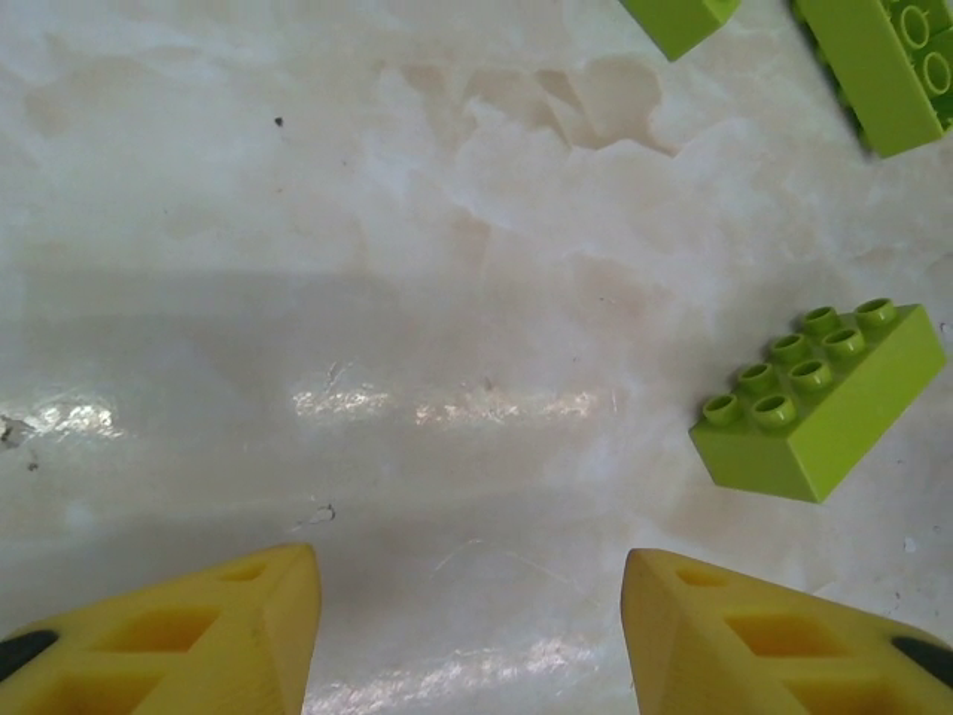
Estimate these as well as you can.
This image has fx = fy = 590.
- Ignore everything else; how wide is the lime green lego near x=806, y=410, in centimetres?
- 3.8 centimetres
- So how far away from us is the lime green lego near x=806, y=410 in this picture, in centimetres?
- 13.9 centimetres
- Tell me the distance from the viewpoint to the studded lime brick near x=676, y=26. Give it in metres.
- 0.158 metres
